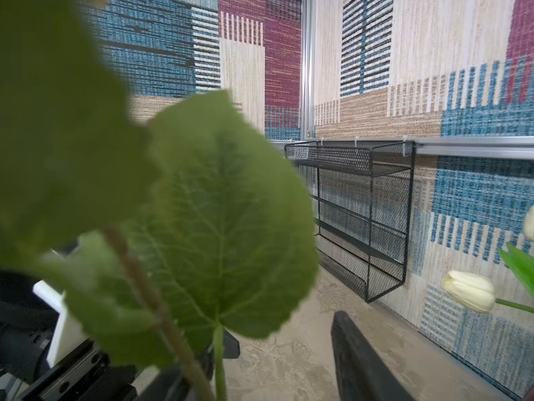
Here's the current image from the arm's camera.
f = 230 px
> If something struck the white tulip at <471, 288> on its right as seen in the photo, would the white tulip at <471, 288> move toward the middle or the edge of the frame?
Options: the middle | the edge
the middle
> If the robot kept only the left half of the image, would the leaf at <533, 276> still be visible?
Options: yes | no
no
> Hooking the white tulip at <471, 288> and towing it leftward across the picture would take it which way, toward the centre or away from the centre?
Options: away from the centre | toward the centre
toward the centre
